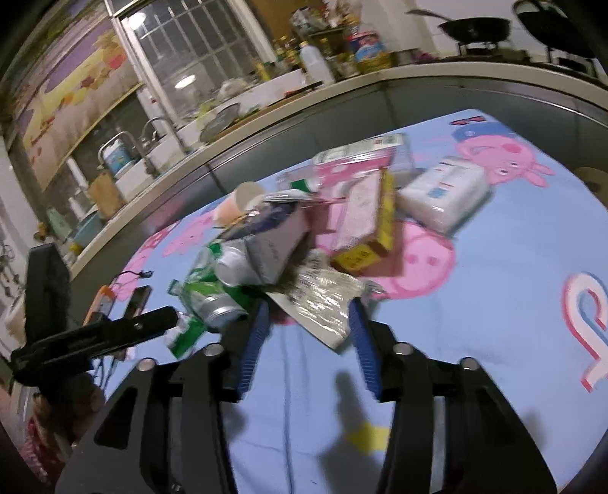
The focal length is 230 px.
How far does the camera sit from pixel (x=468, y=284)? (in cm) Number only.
16.3
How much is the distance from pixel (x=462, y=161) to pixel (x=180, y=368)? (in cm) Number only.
30.9
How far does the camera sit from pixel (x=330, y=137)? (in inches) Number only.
32.6
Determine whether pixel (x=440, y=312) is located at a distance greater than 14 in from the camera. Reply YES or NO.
NO
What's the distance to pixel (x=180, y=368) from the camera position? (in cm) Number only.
6.6
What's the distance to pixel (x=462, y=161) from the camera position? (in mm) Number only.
217
